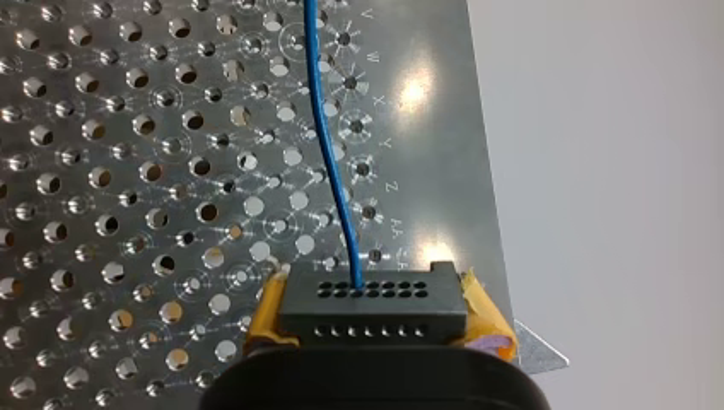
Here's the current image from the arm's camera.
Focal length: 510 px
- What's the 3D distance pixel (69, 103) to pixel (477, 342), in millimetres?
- approximately 195 millimetres
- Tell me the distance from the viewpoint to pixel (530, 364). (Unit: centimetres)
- approximately 26.1 centimetres
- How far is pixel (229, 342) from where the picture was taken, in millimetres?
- approximately 222 millimetres
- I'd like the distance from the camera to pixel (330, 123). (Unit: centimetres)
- approximately 23.3 centimetres
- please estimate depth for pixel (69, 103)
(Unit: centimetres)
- approximately 21.5 centimetres
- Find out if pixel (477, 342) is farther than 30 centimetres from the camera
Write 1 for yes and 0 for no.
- 0
